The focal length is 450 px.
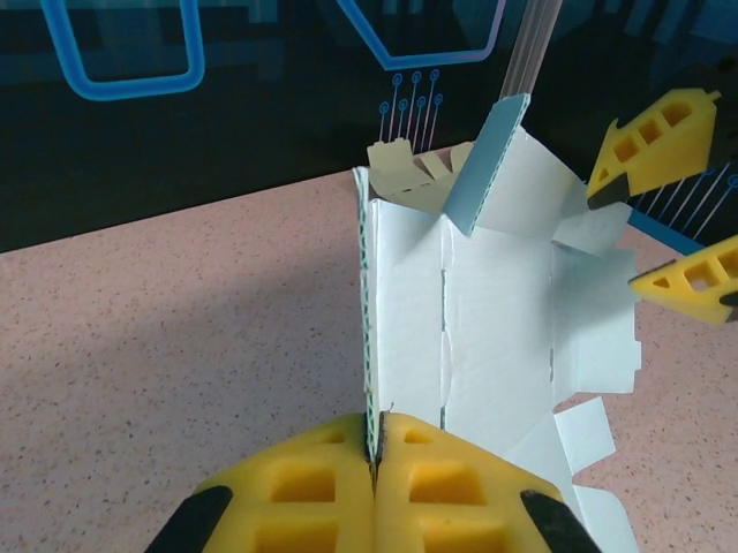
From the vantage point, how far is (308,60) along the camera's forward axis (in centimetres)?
54.9

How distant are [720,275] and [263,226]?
1.523 ft

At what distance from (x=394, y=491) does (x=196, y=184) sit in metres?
0.55

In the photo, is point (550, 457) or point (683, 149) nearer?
point (683, 149)

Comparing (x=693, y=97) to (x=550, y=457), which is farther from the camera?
(x=550, y=457)

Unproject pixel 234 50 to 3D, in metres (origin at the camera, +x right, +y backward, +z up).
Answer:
(-0.148, -0.490, 0.249)

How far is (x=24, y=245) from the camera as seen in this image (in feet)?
1.55

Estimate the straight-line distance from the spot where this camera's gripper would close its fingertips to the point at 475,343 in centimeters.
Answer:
8.2

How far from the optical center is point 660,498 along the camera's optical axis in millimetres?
337

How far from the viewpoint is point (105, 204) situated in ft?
1.64

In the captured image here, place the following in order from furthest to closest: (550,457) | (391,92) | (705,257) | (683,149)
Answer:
(391,92) → (550,457) → (683,149) → (705,257)

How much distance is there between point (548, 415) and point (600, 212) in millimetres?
117

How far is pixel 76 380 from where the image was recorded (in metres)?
0.36

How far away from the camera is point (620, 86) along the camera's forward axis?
0.67 m

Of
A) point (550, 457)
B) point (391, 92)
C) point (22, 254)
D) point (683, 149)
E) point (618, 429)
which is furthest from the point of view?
point (391, 92)

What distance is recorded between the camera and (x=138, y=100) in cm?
46.2

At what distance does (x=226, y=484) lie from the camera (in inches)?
2.51

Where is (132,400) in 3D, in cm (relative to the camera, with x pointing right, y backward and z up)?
(-18.8, -35.3, -9.9)

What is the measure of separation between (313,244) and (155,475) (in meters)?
0.29

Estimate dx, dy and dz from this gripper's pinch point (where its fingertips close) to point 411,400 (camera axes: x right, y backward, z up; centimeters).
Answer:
(1.0, -2.9, 0.0)

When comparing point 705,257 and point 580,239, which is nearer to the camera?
point 705,257

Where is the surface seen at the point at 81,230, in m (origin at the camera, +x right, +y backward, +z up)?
(-0.322, -0.498, 0.050)

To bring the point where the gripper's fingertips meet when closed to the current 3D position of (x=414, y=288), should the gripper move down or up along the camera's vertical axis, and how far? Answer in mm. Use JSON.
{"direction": "up", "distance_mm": 31}

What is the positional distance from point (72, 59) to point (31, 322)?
0.24 metres

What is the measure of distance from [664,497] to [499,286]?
0.933 feet

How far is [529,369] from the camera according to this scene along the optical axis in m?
0.23

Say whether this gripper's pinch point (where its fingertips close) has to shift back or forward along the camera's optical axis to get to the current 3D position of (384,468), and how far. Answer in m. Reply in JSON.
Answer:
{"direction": "back", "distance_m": 0.025}
